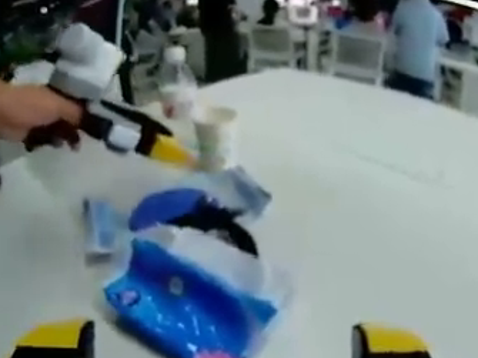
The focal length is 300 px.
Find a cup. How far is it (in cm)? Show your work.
Position in the image: (224, 134)
Endpoints: (197, 140), (236, 135)
Size in the image = sqrt((236 - 197)**2 + (140 - 135)**2) = 39 px
True size ~ 5.7 cm
Distance = focal length * true size / size in the image = 300 * 5.7 / 39 = 43.8 cm
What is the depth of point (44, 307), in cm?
25.2
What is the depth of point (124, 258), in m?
0.310
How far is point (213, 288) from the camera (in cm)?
22.8
